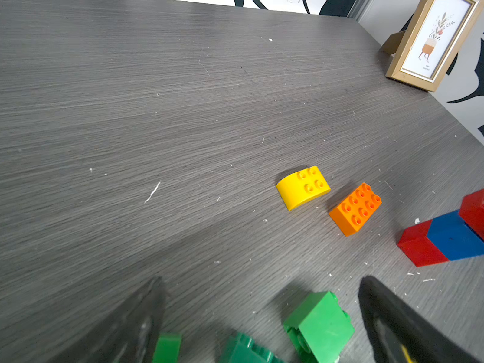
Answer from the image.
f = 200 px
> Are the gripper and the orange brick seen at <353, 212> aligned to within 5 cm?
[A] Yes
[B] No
[B] No
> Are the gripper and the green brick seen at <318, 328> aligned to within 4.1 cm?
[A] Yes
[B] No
[B] No
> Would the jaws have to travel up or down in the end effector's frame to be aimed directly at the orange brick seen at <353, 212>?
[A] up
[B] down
[B] down
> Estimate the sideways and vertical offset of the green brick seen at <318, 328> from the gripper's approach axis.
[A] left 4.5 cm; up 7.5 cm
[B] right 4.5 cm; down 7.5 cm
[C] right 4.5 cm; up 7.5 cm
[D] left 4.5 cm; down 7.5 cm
[B] right 4.5 cm; down 7.5 cm
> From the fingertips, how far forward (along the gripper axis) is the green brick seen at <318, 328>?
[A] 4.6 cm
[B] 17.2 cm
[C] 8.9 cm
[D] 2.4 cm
[D] 2.4 cm
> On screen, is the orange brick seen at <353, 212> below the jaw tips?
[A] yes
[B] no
[B] no
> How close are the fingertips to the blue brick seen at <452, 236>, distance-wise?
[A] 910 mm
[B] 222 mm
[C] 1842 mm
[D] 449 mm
[B] 222 mm
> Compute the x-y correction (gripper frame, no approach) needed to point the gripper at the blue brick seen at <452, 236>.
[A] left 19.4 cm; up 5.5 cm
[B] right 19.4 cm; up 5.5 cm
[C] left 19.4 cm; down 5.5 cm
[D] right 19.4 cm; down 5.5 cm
[D] right 19.4 cm; down 5.5 cm
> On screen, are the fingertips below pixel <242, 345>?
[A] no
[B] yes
[A] no
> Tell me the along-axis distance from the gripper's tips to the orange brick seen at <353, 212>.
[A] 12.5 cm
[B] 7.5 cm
[A] 12.5 cm
